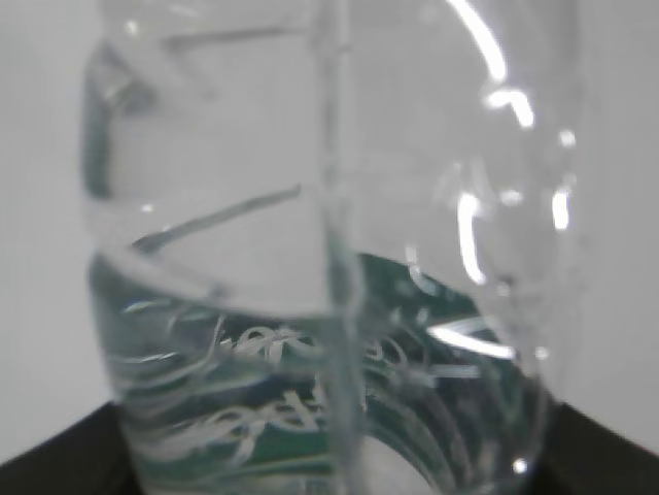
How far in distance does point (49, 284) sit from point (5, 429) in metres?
0.091

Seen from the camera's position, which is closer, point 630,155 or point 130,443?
point 130,443

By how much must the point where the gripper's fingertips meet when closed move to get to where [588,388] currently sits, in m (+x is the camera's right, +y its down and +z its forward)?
(0.147, 0.065, 0.168)

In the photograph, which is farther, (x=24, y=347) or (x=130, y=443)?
(x=24, y=347)

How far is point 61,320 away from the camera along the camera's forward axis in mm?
330

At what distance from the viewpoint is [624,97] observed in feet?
1.004

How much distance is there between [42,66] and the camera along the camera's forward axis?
334mm

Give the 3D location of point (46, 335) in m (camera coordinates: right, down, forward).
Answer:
(-0.184, 0.069, 0.328)

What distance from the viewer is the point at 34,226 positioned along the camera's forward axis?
0.329m

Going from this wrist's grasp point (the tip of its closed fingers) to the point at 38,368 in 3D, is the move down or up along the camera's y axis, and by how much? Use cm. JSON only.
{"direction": "down", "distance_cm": 6.4}

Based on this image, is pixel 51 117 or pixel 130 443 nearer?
pixel 130 443

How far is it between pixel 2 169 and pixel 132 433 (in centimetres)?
32.6

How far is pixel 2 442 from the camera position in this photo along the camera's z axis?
0.313 metres

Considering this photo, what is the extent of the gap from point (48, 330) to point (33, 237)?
6.1cm

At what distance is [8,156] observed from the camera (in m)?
0.332

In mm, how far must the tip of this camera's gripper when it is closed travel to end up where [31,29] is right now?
328

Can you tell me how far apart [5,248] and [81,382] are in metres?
0.099

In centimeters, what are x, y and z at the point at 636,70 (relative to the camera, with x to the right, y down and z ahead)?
(18.3, -9.5, 30.6)

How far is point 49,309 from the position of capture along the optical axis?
328 millimetres

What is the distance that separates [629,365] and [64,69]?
393 mm

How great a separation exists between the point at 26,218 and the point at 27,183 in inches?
0.90

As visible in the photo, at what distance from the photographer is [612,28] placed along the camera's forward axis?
1.027 feet

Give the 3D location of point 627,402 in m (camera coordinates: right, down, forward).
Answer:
(0.166, 0.097, 0.285)

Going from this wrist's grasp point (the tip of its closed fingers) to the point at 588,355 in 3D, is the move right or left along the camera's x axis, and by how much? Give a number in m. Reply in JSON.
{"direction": "right", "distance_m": 0.148}

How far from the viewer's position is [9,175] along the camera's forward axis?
331mm
